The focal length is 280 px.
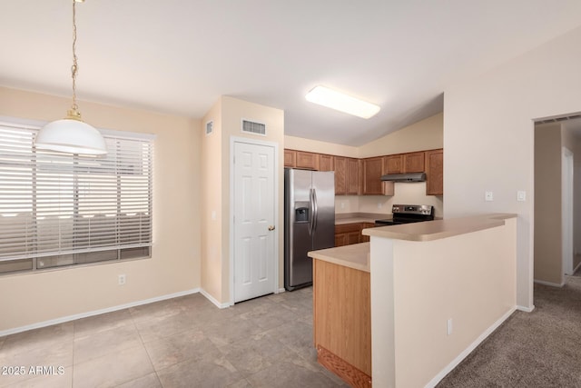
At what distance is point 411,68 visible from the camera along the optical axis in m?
3.27

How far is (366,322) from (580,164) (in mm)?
6533

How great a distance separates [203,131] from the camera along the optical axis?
160 inches

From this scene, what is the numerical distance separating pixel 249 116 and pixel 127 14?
5.88ft

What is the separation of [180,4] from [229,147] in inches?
66.4

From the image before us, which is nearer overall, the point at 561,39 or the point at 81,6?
the point at 81,6

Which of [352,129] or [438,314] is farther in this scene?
[352,129]

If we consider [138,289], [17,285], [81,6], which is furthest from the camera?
[138,289]

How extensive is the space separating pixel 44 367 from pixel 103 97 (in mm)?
2713

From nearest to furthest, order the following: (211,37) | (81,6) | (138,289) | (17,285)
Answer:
(81,6) → (211,37) → (17,285) → (138,289)

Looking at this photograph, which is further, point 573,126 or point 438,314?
point 573,126

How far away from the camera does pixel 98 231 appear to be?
3.39m

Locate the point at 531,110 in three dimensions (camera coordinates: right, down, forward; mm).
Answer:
(2779, -963, 3236)

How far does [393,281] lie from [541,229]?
13.8ft

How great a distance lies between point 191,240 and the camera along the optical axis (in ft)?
13.4

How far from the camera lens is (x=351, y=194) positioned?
19.0 feet

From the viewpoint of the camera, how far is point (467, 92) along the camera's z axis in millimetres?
3721

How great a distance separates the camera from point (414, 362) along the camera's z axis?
1.80 meters

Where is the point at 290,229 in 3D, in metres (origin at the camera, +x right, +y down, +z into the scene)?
(0.01, 0.51, 4.06)

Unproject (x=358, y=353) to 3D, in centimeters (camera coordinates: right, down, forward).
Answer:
(48, 113, 200)

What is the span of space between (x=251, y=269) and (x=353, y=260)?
6.61ft

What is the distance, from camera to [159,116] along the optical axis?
12.5 feet

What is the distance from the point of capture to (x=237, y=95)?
3514 mm
